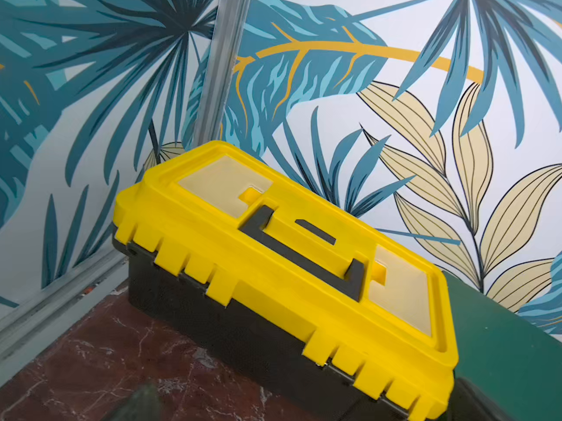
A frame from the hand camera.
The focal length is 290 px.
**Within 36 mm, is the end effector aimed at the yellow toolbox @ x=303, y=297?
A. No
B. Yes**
A

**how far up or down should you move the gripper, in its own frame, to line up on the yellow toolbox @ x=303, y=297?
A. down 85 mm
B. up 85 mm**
A

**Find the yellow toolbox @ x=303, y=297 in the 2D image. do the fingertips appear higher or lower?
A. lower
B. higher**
A

